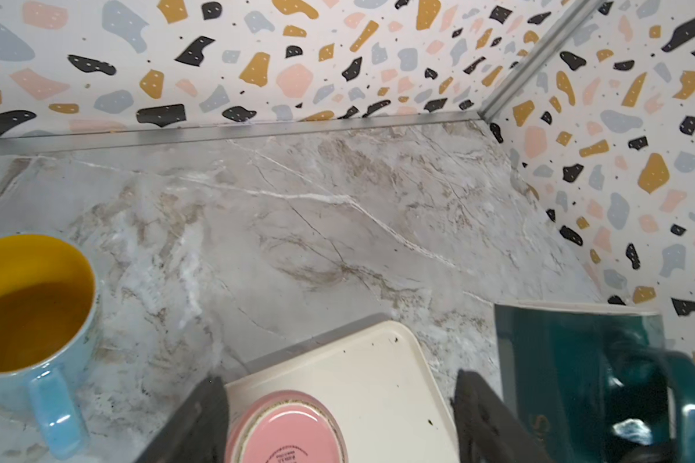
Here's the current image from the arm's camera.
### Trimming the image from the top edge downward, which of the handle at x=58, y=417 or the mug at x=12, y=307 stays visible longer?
the handle

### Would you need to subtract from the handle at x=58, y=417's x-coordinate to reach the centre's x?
no

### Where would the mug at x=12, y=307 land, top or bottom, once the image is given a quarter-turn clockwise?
top

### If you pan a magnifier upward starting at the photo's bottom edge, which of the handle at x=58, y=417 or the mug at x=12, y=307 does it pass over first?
the handle

